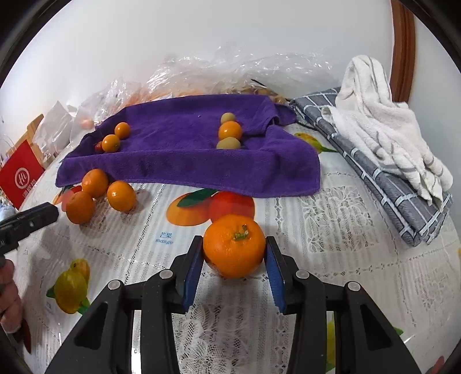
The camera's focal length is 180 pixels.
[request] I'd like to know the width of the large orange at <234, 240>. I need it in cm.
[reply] Approx. 3.7 centimeters
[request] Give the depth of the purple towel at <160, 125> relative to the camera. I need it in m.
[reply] Approx. 0.292 meters
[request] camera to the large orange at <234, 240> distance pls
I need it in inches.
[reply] Approx. 3.9 inches
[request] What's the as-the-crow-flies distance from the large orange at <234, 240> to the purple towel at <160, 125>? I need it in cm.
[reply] Approx. 28.4 centimeters
